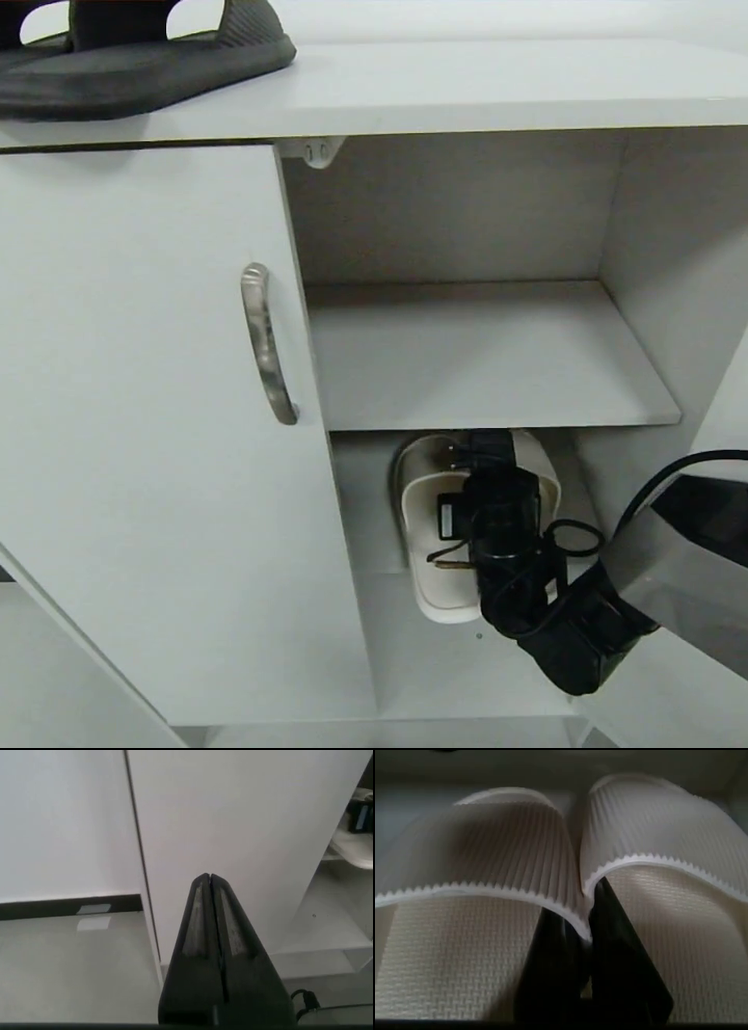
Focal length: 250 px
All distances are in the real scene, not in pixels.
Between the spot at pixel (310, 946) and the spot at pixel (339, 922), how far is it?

8.3 cm

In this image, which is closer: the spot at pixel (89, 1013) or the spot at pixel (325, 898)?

The spot at pixel (89, 1013)

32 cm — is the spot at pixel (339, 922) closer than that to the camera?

No

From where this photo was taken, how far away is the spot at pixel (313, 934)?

44.4 cm

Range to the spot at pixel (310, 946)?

43.1 cm

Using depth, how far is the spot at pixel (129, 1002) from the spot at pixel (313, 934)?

34.7 cm

